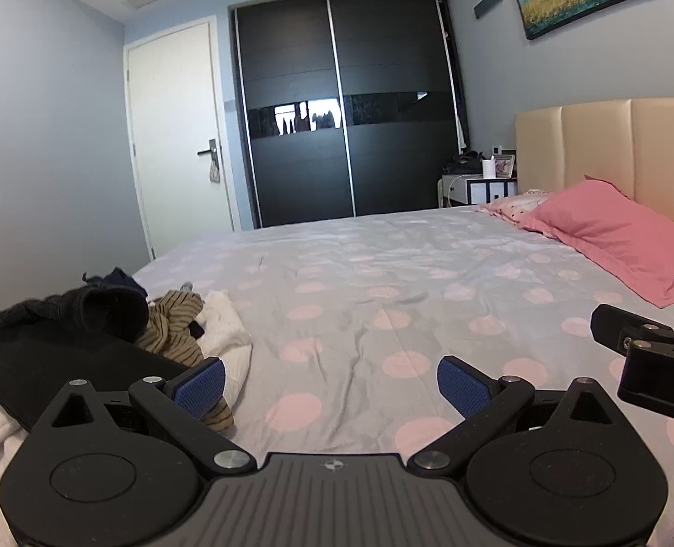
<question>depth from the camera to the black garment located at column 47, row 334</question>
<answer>29.3 cm</answer>
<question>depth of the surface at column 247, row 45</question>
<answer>218.9 cm</answer>
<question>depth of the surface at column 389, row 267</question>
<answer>91.0 cm</answer>
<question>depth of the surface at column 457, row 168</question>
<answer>226.4 cm</answer>
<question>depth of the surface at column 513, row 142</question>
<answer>185.9 cm</answer>
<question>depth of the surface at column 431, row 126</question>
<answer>243.2 cm</answer>
